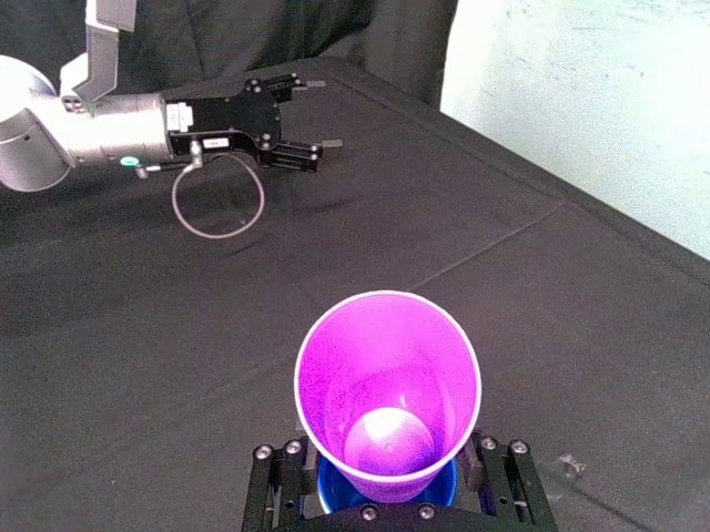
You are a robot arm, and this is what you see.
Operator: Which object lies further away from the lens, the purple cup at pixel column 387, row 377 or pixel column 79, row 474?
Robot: Probably pixel column 79, row 474.
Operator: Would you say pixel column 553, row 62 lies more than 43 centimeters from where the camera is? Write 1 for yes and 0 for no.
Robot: 1
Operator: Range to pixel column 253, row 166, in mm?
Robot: The depth is 558 millimeters.
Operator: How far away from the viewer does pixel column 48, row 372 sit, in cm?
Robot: The camera is 34.4 centimeters from pixel column 48, row 372.
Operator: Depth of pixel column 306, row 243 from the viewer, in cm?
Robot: Looks like 45.2 centimeters.
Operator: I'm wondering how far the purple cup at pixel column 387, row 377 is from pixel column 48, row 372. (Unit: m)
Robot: Somewhere around 0.305 meters.
